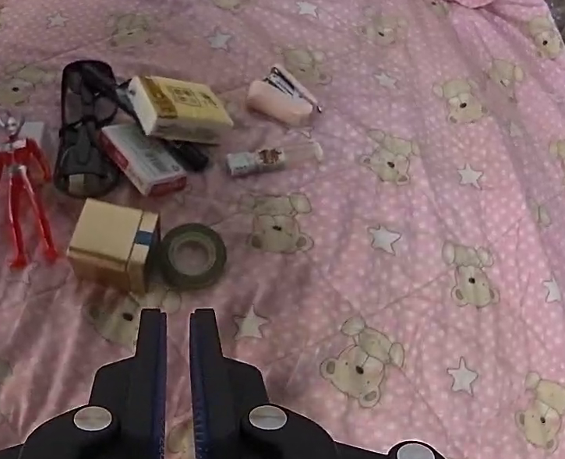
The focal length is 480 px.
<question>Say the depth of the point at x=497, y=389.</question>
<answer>~13.3in</answer>
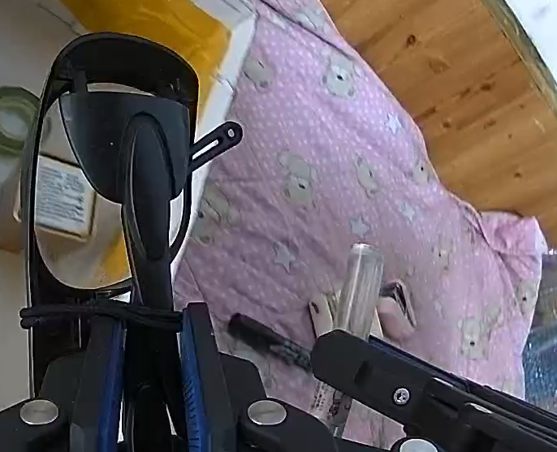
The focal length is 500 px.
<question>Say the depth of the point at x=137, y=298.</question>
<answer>~4.5in</answer>
